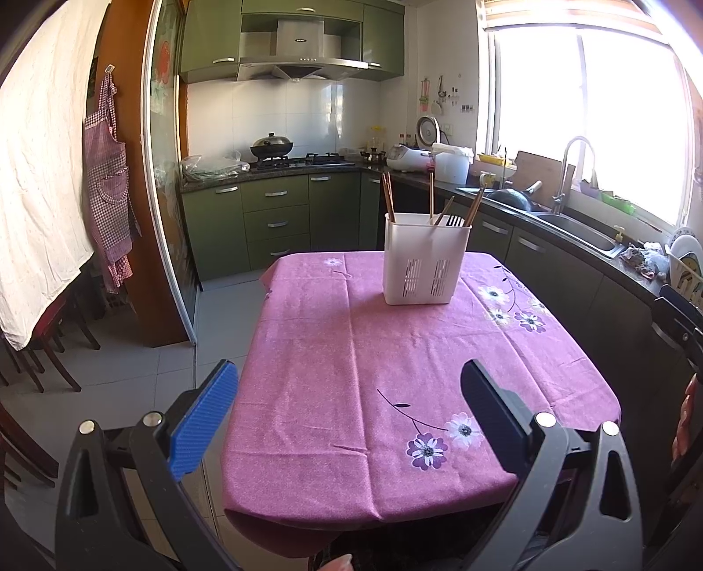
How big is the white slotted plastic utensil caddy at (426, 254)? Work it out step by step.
Real size ≈ 16.5 cm
Endpoints: (424, 303), (428, 214)
Apparent size = √((428 - 424)² + (303 - 214)²) = 89 px
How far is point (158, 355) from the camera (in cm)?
124.4
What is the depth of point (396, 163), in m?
1.572
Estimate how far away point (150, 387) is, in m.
1.046
